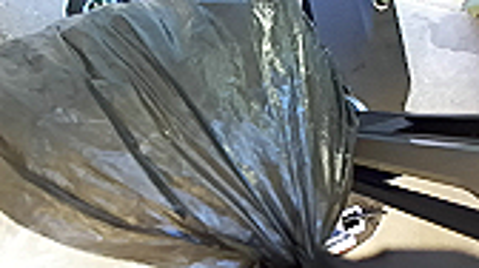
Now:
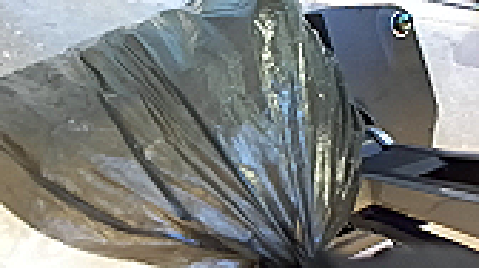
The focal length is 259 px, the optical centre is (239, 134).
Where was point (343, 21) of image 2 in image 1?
out of view
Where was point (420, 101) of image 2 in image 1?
[395, 74]
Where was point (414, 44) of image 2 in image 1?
[393, 19]
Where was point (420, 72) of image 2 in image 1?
[397, 47]
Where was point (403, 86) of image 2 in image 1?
[380, 59]
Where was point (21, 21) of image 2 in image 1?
out of view
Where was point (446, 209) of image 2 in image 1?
[406, 157]
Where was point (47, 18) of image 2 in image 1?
out of view
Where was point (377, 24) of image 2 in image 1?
out of view
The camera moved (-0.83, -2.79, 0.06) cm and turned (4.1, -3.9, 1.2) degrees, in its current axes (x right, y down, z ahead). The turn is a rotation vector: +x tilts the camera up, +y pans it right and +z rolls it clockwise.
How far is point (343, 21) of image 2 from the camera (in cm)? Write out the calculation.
Same point in image 1: out of view, so can't triangulate
Depth by eye ≈ 53.0 cm
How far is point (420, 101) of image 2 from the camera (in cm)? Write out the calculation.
Same point in image 1: (395, 74)
Lens distortion: small
Without the rotation = (395, 74) rotated by (-4.1, 3.9, -1.2) degrees = (416, 88)
Shift in y = 88 - 101 = -13 px
Pixels from centre = 88 - 134 = -46 px
Depth = (focal length · move down - pixels from centre · move ahead) / shift = (259 · (-2.79) - (-46) · 0.06) / (-13) = (-722.61 - (-2.76)) / (-13) = -719.85 / (-13) = 55.4 cm
